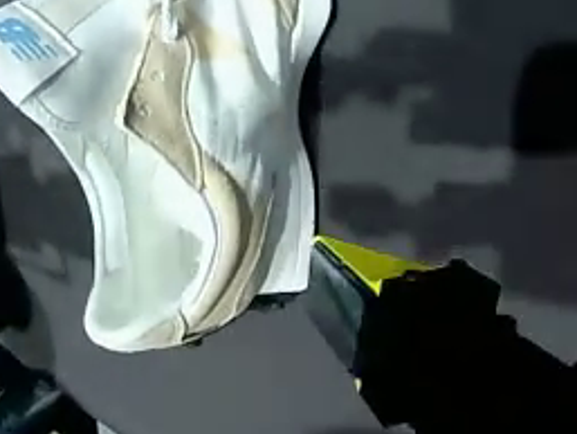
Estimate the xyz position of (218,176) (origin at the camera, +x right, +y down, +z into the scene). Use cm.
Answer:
(-2.9, -1.7, 19.3)

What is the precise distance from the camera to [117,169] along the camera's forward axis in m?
0.23

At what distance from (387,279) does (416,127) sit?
159 millimetres

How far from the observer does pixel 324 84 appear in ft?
0.82

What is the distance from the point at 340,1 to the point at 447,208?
120mm

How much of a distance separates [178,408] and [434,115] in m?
0.30

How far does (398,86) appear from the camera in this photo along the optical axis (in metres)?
0.23

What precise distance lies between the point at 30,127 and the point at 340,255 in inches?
15.41

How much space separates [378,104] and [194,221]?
0.11 m

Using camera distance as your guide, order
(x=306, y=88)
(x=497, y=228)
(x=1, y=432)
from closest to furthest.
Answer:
(x=497, y=228) → (x=306, y=88) → (x=1, y=432)

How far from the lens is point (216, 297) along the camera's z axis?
21.6 centimetres

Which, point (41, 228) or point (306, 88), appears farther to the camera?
point (41, 228)

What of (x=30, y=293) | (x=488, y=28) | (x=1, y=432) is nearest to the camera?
(x=488, y=28)

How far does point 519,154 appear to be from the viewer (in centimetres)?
21.3

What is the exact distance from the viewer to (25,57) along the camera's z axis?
137 millimetres

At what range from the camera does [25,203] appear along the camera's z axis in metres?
0.43

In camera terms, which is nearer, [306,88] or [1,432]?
[306,88]

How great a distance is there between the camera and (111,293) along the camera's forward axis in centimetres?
21.8

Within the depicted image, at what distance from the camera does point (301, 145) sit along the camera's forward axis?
0.841 ft

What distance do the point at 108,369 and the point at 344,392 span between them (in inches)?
9.35

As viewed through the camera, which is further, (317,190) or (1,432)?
(1,432)

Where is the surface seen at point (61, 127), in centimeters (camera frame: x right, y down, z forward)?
(-8.1, -3.1, 15.5)

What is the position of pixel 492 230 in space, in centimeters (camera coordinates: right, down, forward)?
(10.5, 1.3, 22.9)
